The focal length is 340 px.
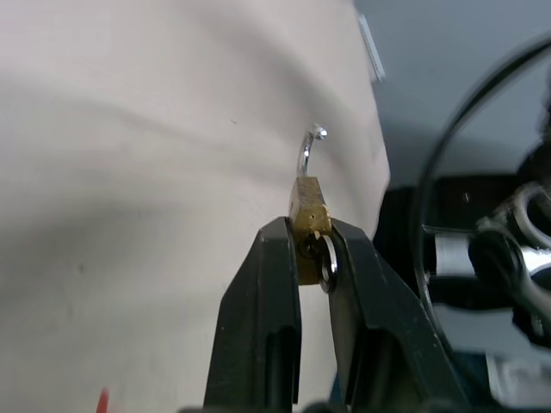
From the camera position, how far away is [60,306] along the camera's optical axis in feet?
0.323

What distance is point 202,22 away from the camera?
0.180 metres

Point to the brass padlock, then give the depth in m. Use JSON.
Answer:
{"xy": [306, 206], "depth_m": 0.092}

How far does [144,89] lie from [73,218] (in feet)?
0.203

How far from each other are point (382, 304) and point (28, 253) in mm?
94

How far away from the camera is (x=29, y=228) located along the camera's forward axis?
0.308ft

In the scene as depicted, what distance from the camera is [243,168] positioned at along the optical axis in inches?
7.70

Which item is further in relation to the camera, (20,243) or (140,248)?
(140,248)

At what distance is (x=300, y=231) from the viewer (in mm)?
90

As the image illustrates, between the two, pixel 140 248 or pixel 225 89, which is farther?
pixel 225 89

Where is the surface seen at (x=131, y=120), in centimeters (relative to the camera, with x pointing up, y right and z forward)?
(3.4, -5.6, 13.0)

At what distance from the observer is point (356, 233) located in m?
0.085

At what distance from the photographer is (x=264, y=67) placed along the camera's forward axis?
0.781ft

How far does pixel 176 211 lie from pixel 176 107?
0.048 m

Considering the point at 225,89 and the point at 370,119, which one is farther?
the point at 370,119

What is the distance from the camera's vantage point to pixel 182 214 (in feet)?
0.486

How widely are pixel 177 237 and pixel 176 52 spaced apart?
0.288ft

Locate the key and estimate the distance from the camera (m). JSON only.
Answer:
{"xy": [327, 263], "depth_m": 0.081}

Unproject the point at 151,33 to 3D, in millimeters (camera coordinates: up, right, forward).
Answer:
(76, -54, 146)
